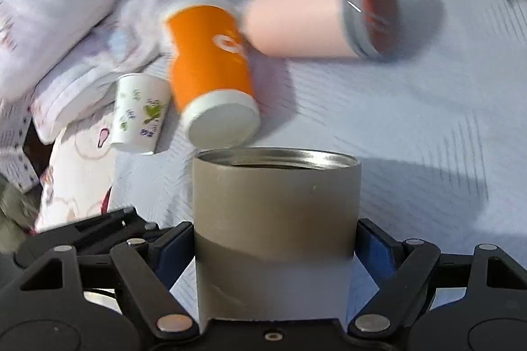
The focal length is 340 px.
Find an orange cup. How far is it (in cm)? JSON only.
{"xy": [210, 81], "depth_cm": 24.2}
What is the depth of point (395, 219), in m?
0.17
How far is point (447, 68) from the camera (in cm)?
18.3
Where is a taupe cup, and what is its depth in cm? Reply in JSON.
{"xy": [275, 213], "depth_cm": 10.3}
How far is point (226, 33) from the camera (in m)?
0.27
